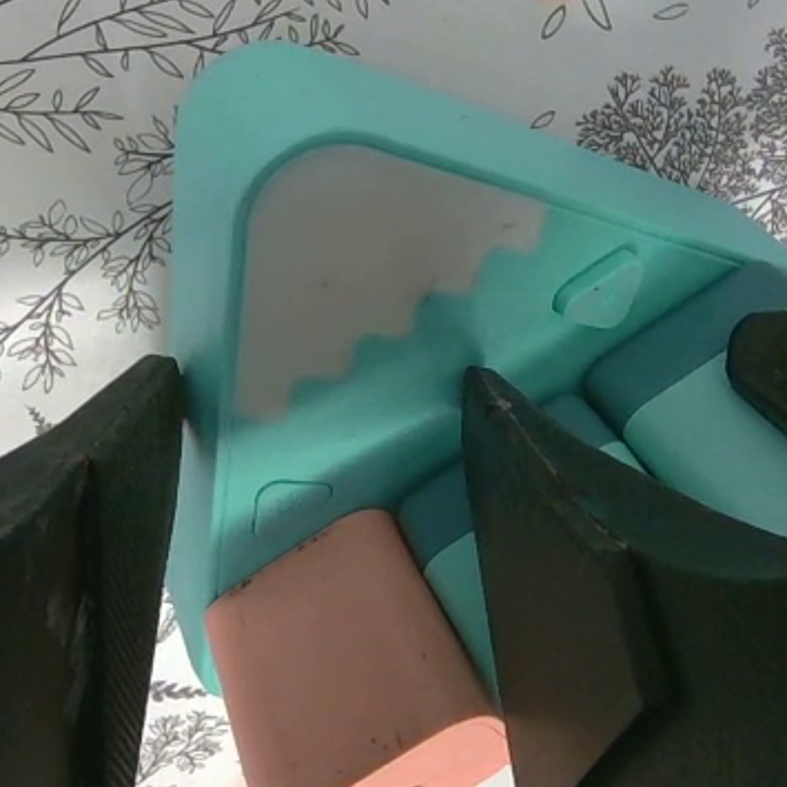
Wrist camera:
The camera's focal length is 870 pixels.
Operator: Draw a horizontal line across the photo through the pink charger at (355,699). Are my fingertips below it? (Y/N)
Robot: N
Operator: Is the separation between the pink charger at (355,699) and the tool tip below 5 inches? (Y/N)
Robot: Y
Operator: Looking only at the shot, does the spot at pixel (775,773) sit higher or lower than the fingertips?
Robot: lower
